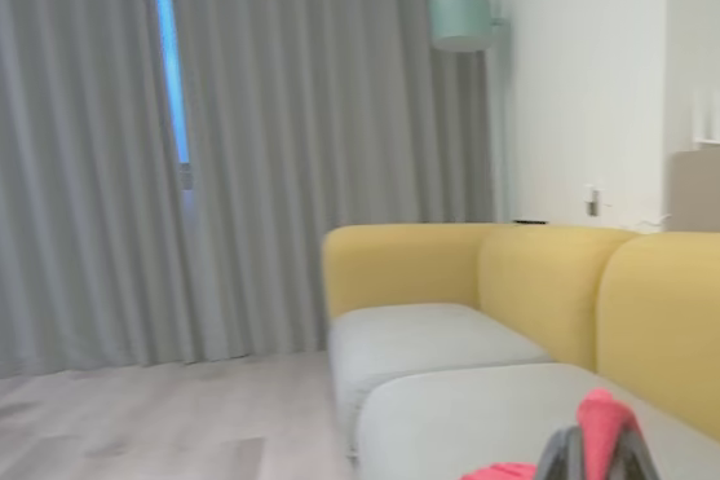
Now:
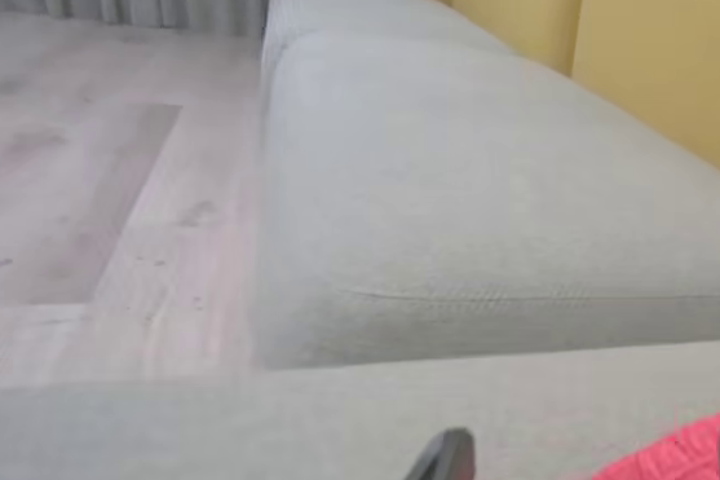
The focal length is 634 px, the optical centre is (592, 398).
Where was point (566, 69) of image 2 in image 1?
[593, 365]
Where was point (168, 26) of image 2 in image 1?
[239, 356]
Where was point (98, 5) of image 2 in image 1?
[180, 349]
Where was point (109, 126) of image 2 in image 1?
[207, 470]
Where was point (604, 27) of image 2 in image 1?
[621, 331]
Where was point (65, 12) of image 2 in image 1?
[151, 360]
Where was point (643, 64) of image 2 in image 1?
[661, 361]
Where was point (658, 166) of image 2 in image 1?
out of view
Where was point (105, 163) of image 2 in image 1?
out of view
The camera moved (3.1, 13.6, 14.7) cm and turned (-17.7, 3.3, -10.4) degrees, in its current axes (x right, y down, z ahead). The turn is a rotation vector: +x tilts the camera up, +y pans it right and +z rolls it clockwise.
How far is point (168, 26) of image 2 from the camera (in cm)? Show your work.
Match in image 1: (239, 356)
Lens distortion: too large to triangulate
Depth ≈ 263.3 cm
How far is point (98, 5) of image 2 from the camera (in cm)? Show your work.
Match in image 1: (180, 349)
Lens distortion: too large to triangulate
Depth ≈ 251.2 cm
